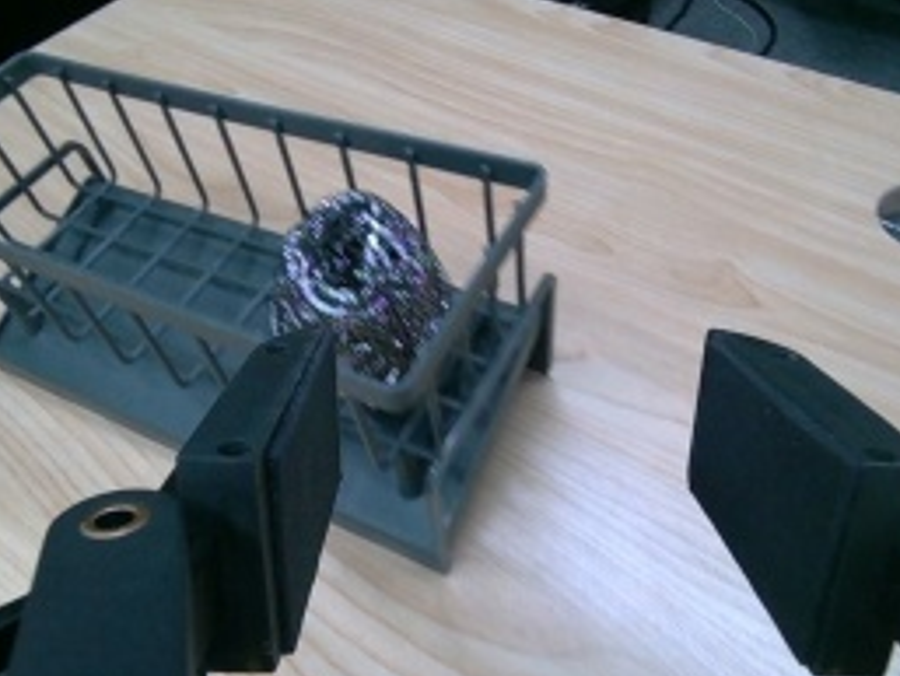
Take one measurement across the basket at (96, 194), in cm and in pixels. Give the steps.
Real size ≈ 13.3 cm
Opposite edges: (127, 421), (272, 110)
Size in pixels = √((272 − 127)² + (421 − 110)²) = 343 px
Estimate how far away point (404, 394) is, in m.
0.18
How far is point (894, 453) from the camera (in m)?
0.07
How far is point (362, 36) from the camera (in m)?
0.48
